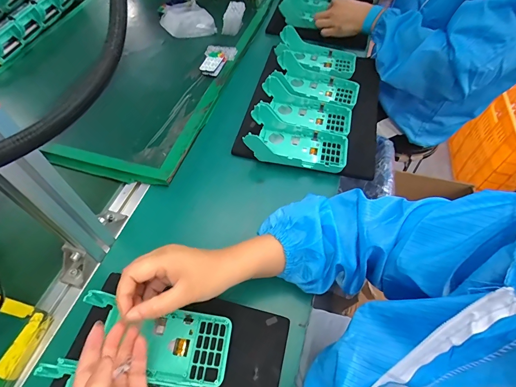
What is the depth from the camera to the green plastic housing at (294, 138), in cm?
52.1
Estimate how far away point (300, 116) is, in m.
0.534
